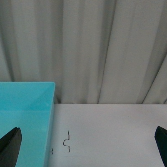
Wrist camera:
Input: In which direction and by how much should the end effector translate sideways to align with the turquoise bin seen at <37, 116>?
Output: 106 millimetres left.
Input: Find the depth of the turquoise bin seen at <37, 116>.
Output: About 498 millimetres.
